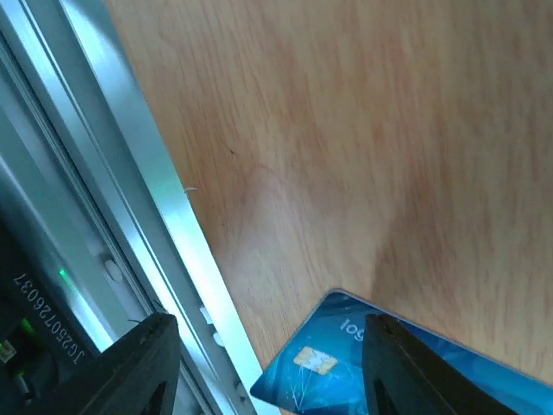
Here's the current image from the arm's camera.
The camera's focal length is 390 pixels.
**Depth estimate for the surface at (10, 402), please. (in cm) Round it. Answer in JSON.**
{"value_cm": 10}

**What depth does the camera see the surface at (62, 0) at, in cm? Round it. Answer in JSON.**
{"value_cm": 9}

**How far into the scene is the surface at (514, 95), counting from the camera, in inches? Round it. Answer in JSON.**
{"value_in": 3}

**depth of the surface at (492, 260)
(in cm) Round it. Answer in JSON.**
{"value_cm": 9}

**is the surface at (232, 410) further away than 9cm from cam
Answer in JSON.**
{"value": true}

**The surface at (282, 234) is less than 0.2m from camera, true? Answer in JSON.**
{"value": true}

